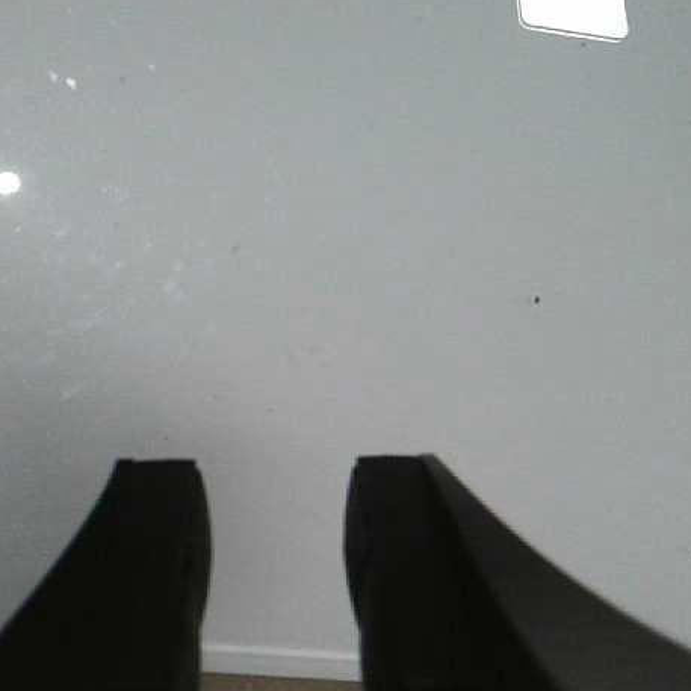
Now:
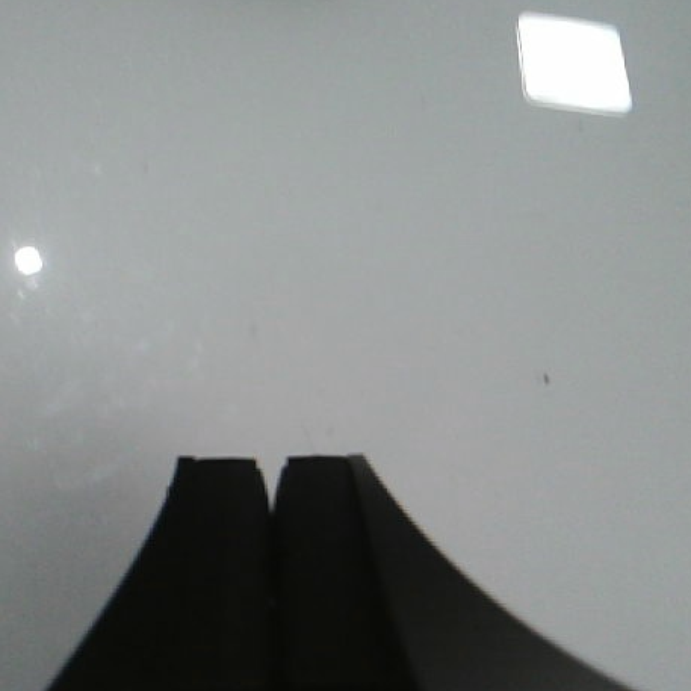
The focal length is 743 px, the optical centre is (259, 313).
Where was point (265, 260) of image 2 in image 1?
[246, 181]
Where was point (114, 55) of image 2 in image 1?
out of view
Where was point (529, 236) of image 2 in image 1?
[517, 162]
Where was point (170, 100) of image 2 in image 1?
[148, 9]
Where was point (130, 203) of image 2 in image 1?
[106, 117]
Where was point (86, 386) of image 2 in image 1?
[60, 304]
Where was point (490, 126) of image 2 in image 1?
[482, 47]
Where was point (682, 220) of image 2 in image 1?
[671, 149]
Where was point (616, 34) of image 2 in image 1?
out of view
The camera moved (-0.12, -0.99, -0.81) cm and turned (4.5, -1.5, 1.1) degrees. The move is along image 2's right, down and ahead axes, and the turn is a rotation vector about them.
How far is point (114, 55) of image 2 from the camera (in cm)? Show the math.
Same point in image 1: out of view, so can't triangulate
Estimated depth ~ 45.6 cm
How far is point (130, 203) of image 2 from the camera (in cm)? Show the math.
Same point in image 1: (106, 117)
Lens distortion: small
With the camera's turn undone = (106, 117) rotated by (-4.5, 1.5, -1.1) degrees = (126, 182)
Parallax in y = 182 - 203 = -21 px
Pixels from centre = 182 - 313 = -131 px
Depth = (focal length * move down - pixels from centre * move ahead) / parallax = (743 * (-0.99) - (-131) * (-0.81)) / (-21) = (-735.57 - 106.11) / (-21) = -841.68 / (-21) = 40.1 cm
